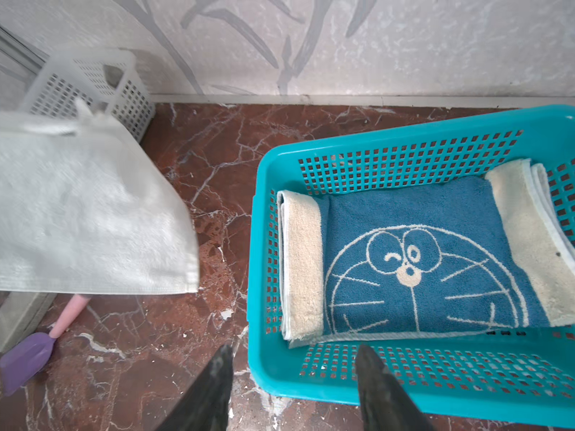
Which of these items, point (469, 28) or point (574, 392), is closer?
point (574, 392)

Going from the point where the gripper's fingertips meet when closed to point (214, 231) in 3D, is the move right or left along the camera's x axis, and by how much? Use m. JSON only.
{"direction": "left", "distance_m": 0.131}

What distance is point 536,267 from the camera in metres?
0.252

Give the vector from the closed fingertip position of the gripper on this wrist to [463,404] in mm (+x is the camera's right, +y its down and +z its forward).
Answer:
(140, 90, 96)

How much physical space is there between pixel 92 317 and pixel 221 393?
1.689 feet

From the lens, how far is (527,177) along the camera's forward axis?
267 mm

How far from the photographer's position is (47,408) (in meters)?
0.422

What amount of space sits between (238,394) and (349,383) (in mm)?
197

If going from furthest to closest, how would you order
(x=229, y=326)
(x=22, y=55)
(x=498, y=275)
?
(x=22, y=55)
(x=229, y=326)
(x=498, y=275)

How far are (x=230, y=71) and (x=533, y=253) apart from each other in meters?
0.533

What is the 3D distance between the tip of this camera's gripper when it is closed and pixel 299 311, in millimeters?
212

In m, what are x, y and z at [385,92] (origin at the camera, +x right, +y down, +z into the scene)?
(0.175, -0.206, 0.431)

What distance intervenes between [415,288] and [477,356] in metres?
0.086

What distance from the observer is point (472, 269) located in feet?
0.964

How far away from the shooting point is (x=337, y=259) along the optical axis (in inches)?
13.46

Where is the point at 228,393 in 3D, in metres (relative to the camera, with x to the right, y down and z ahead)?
(-0.021, 0.061, 0.089)

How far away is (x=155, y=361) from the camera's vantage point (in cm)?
39.3

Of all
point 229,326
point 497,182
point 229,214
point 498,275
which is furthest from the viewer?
point 229,214

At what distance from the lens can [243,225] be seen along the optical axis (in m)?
0.421

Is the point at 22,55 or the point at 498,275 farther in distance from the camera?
the point at 22,55

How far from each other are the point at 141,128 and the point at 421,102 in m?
0.555

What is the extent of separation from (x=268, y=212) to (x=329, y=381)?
0.601 ft

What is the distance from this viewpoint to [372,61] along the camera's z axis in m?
0.389

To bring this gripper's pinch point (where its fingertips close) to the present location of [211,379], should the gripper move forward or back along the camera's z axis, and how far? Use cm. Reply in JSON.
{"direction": "back", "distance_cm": 1.9}

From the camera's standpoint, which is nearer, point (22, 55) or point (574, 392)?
point (574, 392)

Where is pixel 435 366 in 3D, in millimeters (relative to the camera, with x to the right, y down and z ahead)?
(150, 143, 243)

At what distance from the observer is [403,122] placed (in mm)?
395
